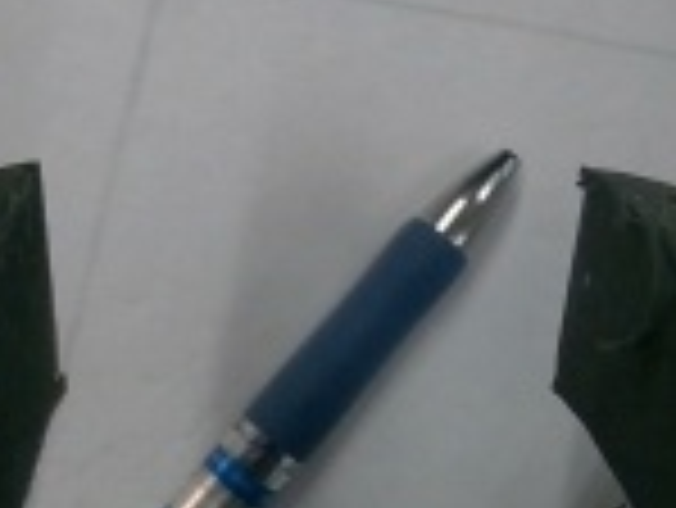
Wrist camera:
[request] Could you work out the distance between point (360, 129) and the blue pen at (315, 387)?
1. 2 cm 2. 3 cm 3. 4 cm 4. 7 cm
[reply] 3
[request] How far is point (97, 464) from me, looking through this camera?
1. 15 cm 2. 6 cm 3. 9 cm
[reply] 1
[request] Which of the blue pen at (315, 387) and point (38, 374) is at the front, depth-wise?
1. point (38, 374) 2. the blue pen at (315, 387)
[reply] 1
[request] What distance separates point (396, 111) from the camera?
1. 23 cm 2. 35 cm 3. 16 cm
[reply] 3
[request] How far does point (360, 129) lie from the point of view of this shot?
1. 9 cm 2. 27 cm 3. 47 cm 4. 16 cm
[reply] 4
[request] What distance is point (279, 428) from the camera at?
1. 14 cm 2. 9 cm
[reply] 1
[request] Is point (74, 183) less than 40 cm out from the lens?
1. Yes 2. No
[reply] 1
